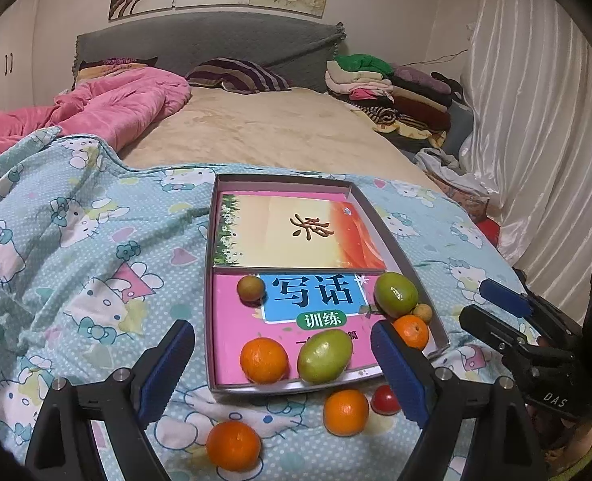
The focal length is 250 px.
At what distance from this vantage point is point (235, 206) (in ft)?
1.08

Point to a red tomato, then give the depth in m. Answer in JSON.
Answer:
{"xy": [385, 400], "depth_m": 0.166}

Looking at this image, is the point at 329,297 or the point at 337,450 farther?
the point at 329,297

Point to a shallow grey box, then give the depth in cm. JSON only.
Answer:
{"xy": [208, 279], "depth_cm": 22.3}

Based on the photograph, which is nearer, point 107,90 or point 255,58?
point 107,90

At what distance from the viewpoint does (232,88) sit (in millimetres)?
1135

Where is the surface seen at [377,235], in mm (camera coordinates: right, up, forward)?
(116, 8, 339)

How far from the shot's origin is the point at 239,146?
524 mm

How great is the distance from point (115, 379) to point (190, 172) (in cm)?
39.0

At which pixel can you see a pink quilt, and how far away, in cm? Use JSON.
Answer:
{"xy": [105, 109], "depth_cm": 41.8}

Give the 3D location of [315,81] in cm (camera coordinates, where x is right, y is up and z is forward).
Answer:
(16.5, 123.0, 163.1)

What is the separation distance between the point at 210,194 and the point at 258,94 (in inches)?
41.30

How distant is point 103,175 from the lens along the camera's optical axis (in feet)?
1.06

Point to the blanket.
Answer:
(65,235)

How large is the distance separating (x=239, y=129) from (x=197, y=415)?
2.149ft

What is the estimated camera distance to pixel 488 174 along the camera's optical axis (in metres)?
1.24

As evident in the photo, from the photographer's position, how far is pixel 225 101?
916mm

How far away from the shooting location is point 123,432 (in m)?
0.04

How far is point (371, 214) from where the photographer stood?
360mm

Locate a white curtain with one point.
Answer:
(537, 134)

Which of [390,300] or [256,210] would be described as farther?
[256,210]

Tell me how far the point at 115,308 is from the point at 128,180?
26.2 centimetres
